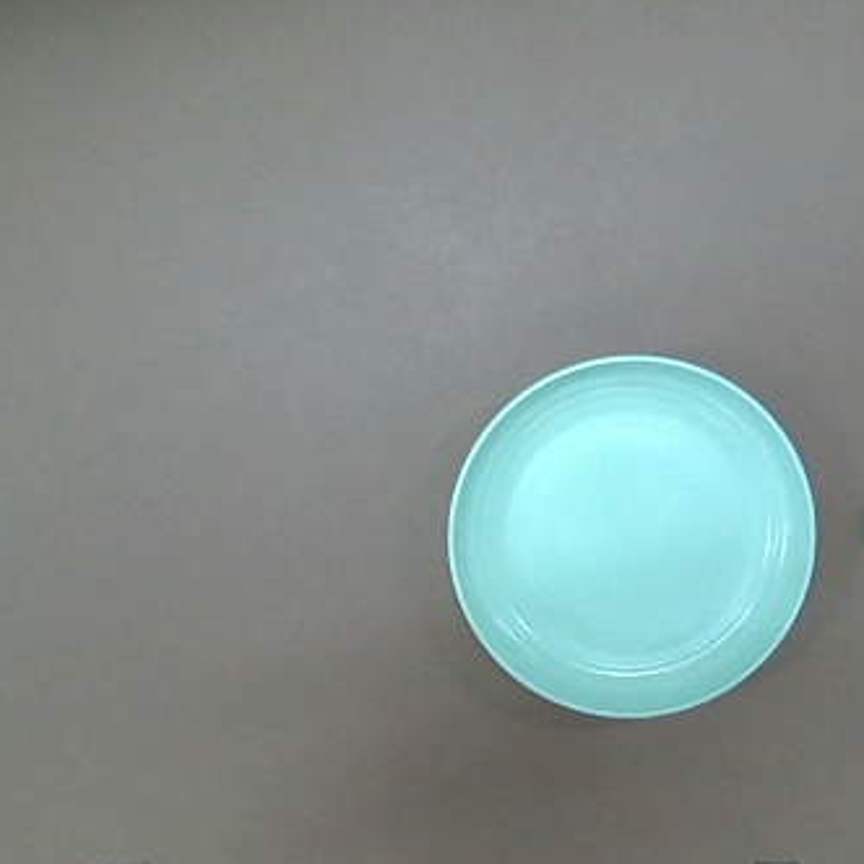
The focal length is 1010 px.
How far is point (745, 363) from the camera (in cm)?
55.8
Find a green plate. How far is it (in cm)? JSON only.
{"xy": [631, 513], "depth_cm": 56.1}
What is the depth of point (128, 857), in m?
0.589
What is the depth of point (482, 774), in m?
0.583
